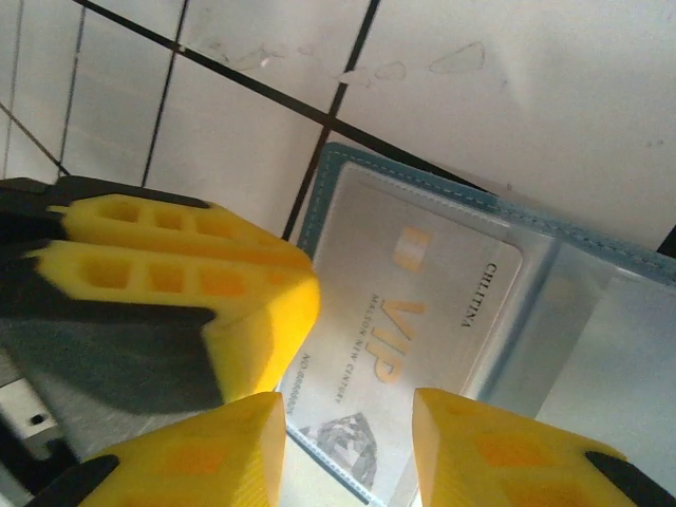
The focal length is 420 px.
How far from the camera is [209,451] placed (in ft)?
0.23

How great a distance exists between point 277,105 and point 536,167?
94mm

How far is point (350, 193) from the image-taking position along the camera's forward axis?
12.9 cm

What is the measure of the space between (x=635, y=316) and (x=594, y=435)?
2.8cm

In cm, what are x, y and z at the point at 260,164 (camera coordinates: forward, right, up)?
(16.0, -3.0, 3.6)

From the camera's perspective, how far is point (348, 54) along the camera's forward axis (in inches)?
5.24

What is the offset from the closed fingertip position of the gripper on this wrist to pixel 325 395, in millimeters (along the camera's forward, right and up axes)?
(42, -6, -10)

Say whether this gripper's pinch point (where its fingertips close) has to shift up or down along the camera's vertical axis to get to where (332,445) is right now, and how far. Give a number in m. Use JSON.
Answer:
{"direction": "down", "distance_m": 0.026}

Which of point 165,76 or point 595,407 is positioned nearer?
point 595,407

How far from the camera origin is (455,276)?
4.24 inches

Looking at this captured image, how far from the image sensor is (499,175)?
108 mm

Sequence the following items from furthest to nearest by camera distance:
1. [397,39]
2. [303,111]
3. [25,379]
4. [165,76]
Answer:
[165,76], [303,111], [397,39], [25,379]

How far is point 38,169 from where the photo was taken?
0.961 ft

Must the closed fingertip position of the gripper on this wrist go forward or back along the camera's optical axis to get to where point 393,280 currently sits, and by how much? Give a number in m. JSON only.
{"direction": "forward", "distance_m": 0.025}

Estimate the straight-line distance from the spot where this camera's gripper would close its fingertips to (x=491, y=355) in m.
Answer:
0.04

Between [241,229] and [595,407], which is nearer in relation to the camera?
[595,407]

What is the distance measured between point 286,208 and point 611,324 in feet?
0.35

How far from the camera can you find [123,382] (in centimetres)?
8.0

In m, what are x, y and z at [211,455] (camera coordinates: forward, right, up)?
(0.070, -0.021, -0.034)

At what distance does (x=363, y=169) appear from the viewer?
127 mm

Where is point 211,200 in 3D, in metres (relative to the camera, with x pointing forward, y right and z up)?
(0.179, -0.054, 0.025)

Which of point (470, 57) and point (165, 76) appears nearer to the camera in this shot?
point (470, 57)

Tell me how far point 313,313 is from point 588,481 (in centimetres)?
7.2

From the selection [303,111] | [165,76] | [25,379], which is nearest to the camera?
[25,379]

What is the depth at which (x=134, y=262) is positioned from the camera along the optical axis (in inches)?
3.59

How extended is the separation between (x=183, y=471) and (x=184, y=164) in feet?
0.51
